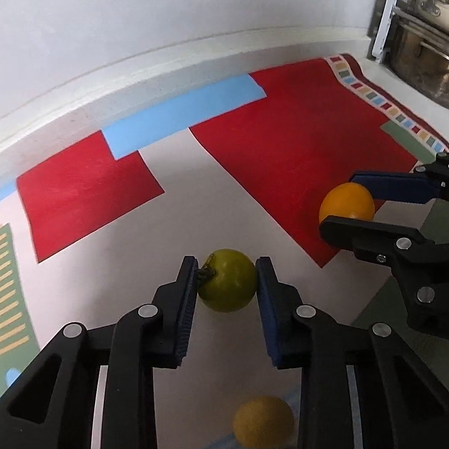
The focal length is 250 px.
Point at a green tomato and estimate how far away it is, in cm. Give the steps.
Pixel: (228, 275)
Opposite edges: (227, 248), (227, 312)
Size in pixels = 312 − 248 = 64 px
Physical size ≈ 2.9 cm
Depth = focal length × physical size ÷ size in pixels = 250 × 2.9 ÷ 64 = 11.3 cm
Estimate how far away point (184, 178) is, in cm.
18.0
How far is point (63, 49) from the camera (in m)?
0.140
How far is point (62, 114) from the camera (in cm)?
16.5
